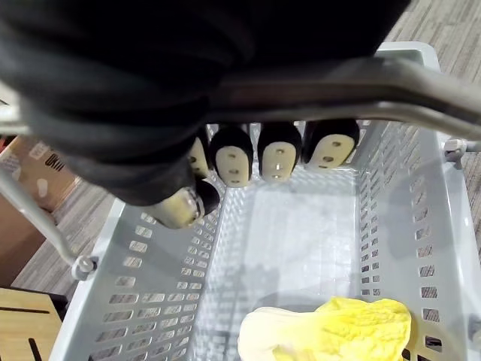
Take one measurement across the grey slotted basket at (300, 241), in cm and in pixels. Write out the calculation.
Physical size ≈ 25.3 cm
Endpoints: (98, 241), (474, 241)
Apparent size = 474 − 98 = 376 px
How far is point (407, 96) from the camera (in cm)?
6.2
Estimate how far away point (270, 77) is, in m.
0.063
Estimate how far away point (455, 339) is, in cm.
11.7
